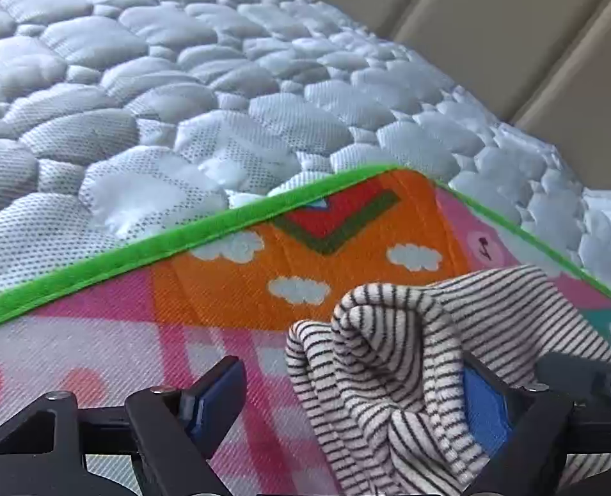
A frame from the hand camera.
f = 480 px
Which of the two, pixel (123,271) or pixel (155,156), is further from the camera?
Pixel (155,156).
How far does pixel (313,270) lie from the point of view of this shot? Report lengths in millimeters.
230mm.
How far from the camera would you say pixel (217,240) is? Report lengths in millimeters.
215mm.
